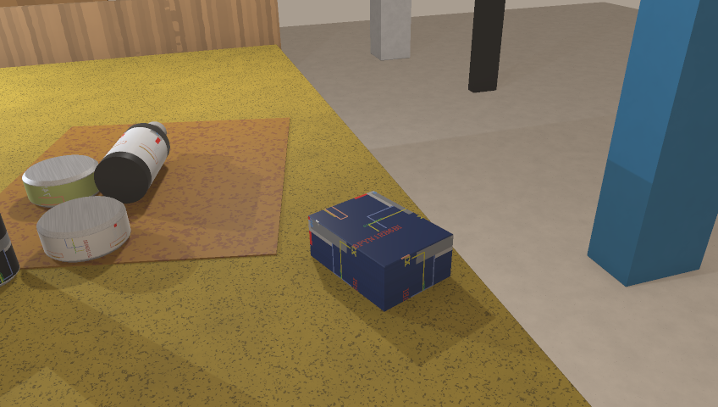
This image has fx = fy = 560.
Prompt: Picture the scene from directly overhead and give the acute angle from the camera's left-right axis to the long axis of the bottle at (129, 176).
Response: 86°

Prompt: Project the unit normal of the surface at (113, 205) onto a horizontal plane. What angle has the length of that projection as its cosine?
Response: 89°

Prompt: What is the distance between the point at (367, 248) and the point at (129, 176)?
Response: 32.8 centimetres

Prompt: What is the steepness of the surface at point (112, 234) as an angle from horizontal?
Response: 90°

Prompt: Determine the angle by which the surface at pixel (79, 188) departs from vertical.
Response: 0°

